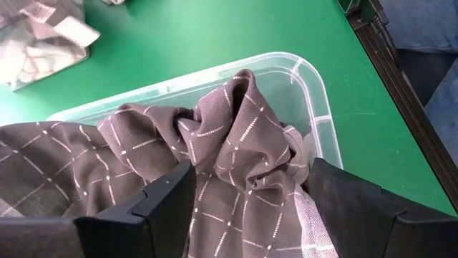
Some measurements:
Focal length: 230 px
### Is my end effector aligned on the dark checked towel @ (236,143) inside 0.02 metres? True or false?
True.

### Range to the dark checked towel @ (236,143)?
0.160 metres.

